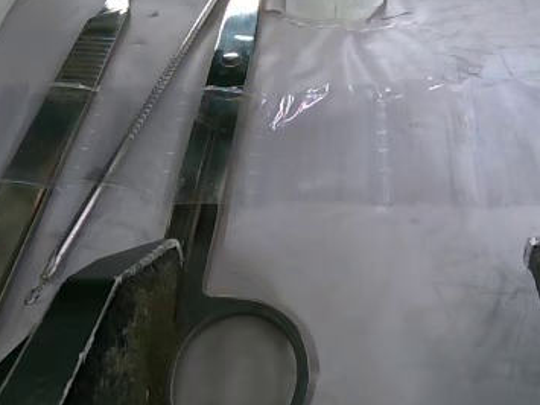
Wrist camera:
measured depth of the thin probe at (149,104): 12.0 centimeters
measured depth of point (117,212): 10.2 centimeters
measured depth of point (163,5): 14.3 centimeters
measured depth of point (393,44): 12.9 centimeters
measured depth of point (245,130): 11.4 centimeters
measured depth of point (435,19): 13.4 centimeters
